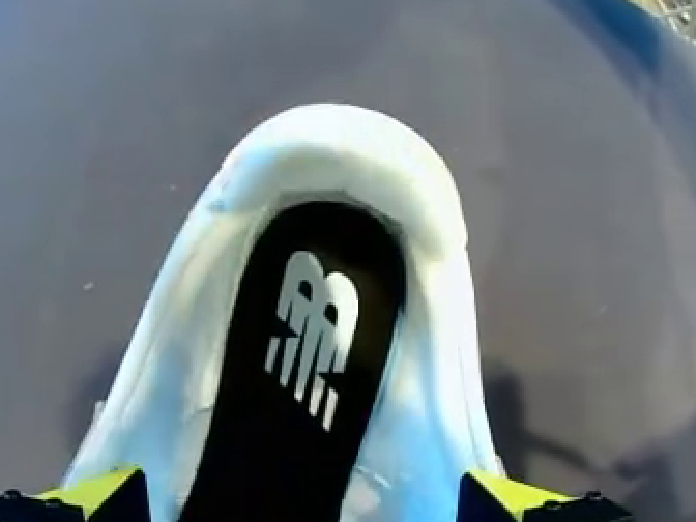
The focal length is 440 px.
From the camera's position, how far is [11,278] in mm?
177

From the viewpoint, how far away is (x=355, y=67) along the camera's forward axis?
22.1cm

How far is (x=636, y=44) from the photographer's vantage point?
0.266 meters

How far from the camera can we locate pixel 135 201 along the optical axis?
19.3cm

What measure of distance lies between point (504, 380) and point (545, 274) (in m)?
0.060

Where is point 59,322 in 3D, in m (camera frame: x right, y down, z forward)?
(-0.139, 0.027, 0.178)

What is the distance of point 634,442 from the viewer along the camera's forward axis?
20.9 cm

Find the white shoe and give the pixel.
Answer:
(342, 152)

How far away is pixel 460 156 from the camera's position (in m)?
0.220

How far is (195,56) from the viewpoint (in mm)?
211

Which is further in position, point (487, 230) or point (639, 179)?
point (639, 179)

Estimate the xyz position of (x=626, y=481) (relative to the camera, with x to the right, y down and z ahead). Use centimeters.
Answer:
(17.6, 12.7, 20.4)

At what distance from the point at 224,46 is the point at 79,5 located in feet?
0.375

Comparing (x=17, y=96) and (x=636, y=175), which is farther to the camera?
(x=636, y=175)

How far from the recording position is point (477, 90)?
0.752 ft

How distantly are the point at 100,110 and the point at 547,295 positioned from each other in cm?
25.6

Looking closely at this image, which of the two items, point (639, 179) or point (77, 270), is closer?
point (77, 270)

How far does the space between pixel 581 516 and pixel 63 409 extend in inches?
8.39
